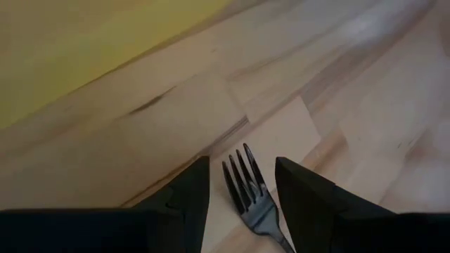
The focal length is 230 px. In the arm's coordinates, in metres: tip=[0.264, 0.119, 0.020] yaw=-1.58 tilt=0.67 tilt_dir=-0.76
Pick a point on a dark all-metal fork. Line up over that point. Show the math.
Dark all-metal fork: pixel (255, 204)
Spot straight below the gripper: (217, 165)
Error right in the image ≈ 0.028 m
Error up in the image ≈ -0.026 m
Image right, in the arm's axes = (cos(yaw), sin(yaw)) = (cos(-1.58), sin(-1.58)) = (-0.009, -1.000)
Image up, in the arm's axes = (-sin(yaw), cos(yaw)) = (1.000, -0.009)
Move = error right × image right + error up × image up = 0.028 × (-0.009, -1.000) + (-0.026) × (1.000, -0.009) = (-0.026, -0.028) m
Target = tip + move = (0.264, 0.119) + (-0.026, -0.028) = (0.238, 0.091) m
Distance to move = √((-0.026)² + (-0.028)²) = 0.038 m
Lined up to begin with (within 0.02 m)? 0.038 ≥ 0.02, so no
